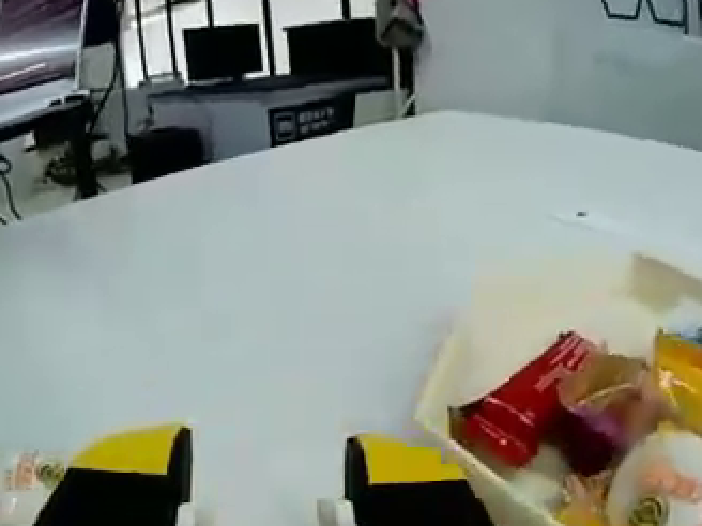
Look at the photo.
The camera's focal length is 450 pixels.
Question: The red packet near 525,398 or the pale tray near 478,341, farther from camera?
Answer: pale tray

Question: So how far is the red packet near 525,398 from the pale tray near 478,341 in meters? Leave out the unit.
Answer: 0.04

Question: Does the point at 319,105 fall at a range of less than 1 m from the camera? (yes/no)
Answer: No

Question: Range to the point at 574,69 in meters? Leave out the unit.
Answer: 2.13

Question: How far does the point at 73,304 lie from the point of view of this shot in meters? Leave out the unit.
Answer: 0.26

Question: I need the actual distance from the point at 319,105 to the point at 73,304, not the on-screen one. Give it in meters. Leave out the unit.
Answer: 2.19

